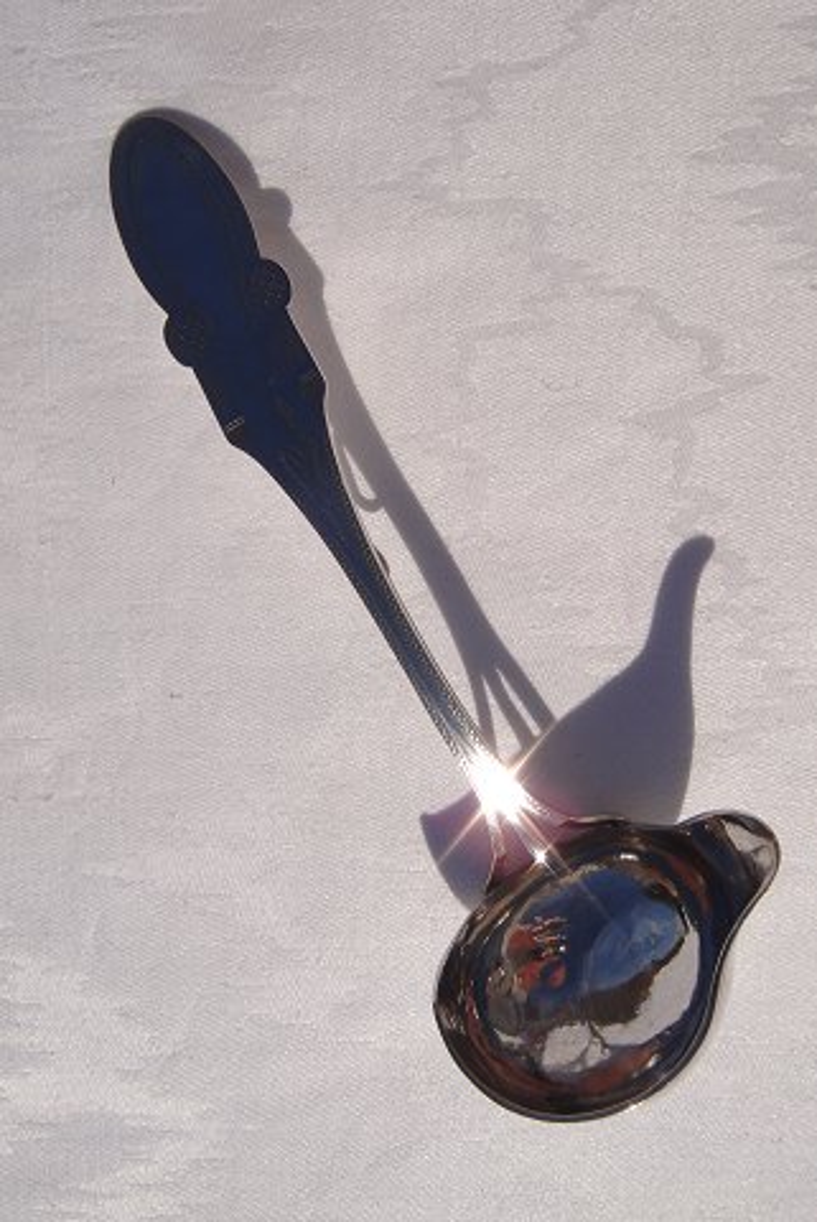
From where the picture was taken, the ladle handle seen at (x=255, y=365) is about 32.4 centimetres away.
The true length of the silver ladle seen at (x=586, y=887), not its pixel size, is 17.3 centimetres.
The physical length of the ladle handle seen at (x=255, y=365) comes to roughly 11.3 centimetres.
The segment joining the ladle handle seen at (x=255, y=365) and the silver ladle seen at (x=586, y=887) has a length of 9.7 centimetres.
